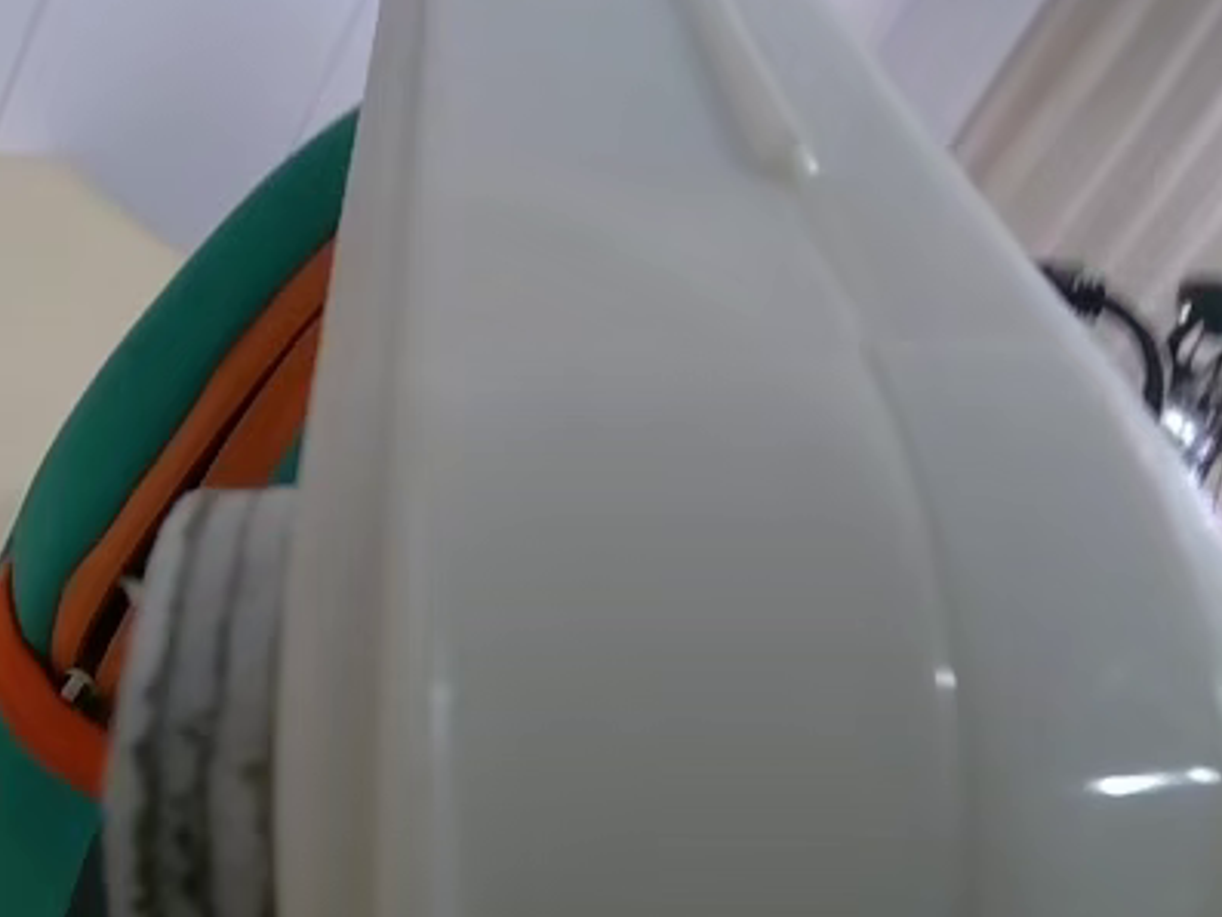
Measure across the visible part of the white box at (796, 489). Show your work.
True size ~ 5.0 cm
Endpoints: (303, 489), (1195, 489)
Size in the image = 1195 - 303 = 892 px
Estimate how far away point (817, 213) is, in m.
0.07
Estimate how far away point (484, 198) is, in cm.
7.6
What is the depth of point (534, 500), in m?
0.06
